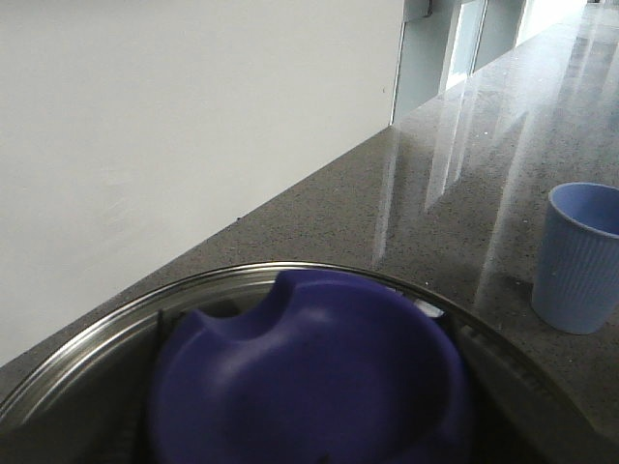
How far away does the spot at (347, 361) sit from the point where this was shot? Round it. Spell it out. four inches
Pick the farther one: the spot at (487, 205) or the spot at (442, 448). the spot at (487, 205)
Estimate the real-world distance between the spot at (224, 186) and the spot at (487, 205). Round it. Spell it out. twelve inches
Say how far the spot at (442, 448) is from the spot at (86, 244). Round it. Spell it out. fourteen inches
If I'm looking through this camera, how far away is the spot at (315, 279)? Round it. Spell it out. five inches
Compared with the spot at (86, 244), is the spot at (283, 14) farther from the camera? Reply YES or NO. YES
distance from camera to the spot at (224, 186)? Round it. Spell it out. nineteen inches
